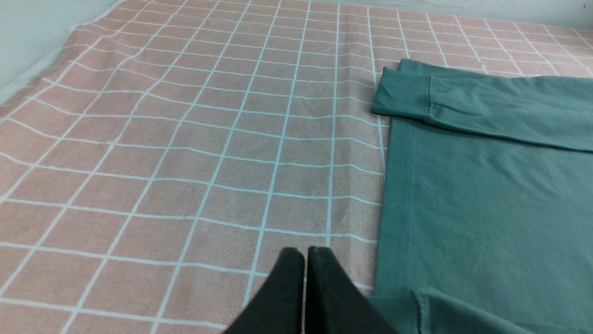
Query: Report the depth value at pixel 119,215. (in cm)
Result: 30.4cm.
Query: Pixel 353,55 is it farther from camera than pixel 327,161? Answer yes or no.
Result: Yes.
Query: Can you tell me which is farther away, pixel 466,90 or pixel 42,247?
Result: Pixel 466,90.
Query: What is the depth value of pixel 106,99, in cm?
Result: 41.8cm.
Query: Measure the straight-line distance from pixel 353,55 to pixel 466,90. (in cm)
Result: 15.1cm.
